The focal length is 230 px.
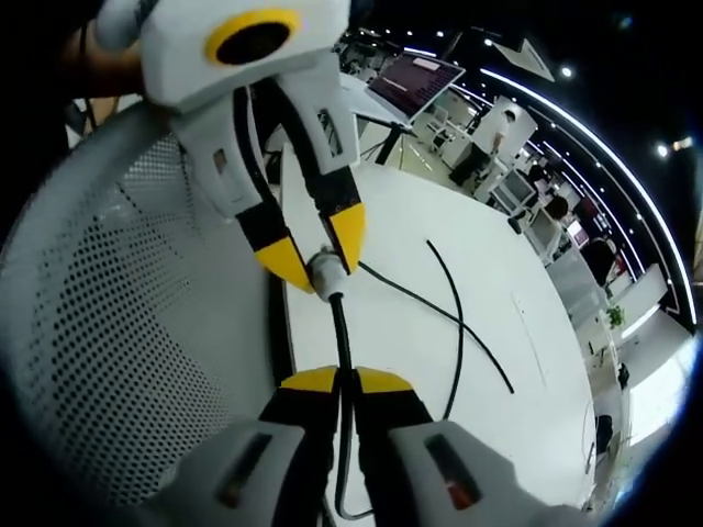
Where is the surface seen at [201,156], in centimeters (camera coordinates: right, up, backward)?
(-6.6, 4.9, -7.8)

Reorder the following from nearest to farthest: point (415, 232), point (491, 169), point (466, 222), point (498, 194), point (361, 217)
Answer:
point (361, 217)
point (415, 232)
point (466, 222)
point (498, 194)
point (491, 169)

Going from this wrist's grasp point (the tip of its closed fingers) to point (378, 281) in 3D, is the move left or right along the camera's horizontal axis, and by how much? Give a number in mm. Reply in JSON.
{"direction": "right", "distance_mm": 37}

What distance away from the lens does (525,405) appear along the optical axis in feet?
1.034

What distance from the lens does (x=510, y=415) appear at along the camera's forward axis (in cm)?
28.9

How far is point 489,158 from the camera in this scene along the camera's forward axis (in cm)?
311.9

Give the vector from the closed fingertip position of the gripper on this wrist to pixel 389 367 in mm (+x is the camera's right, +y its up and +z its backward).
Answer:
(44, -67, -149)

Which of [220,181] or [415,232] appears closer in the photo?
[220,181]

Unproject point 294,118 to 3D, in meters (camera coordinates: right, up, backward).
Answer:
(-0.026, 0.068, -0.088)

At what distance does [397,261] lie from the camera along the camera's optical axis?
401mm

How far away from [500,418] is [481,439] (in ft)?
0.219

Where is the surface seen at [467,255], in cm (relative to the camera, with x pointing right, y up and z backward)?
(29.0, 2.8, -53.0)

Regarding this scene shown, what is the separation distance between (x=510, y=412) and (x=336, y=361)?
1.171 ft

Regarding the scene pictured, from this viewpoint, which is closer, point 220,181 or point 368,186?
point 220,181

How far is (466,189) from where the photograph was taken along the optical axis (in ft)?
11.936

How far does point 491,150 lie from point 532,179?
1.234 m

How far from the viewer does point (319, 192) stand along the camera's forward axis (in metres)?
0.115

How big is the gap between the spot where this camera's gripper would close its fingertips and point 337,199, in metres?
0.098

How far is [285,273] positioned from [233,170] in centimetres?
6.4

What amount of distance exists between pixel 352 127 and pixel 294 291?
0.225 metres

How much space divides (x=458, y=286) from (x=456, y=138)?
15.585 feet

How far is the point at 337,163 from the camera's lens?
107 mm

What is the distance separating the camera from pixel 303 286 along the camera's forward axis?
137 millimetres

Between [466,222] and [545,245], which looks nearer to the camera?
[466,222]

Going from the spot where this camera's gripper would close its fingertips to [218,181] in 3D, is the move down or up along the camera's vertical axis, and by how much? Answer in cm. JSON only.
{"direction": "up", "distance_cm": 10.1}

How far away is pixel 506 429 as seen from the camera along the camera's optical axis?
0.879ft

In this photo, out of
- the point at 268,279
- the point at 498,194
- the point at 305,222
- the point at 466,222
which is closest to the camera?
the point at 268,279
